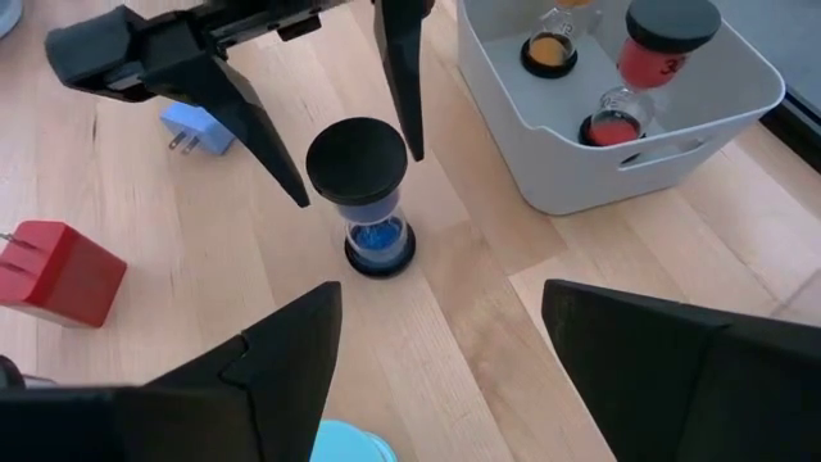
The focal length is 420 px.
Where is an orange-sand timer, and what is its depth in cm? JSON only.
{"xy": [549, 49], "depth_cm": 33.9}
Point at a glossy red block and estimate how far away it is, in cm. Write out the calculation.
Pixel: (59, 270)
Edges: (46, 317), (72, 229)
Apparent size = sqrt((72 - 46)**2 + (317 - 229)**2) = 92 px
Physical size ~ 5.0 cm
Depth = focal length * physical size / apparent size = 420 * 5.0 / 92 = 22.8 cm
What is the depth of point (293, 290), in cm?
26.5
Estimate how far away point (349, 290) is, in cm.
26.4
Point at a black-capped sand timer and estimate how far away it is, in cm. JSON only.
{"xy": [363, 212], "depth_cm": 19.2}
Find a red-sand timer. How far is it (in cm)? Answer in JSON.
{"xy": [649, 64], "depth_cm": 23.9}
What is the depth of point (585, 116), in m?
0.326
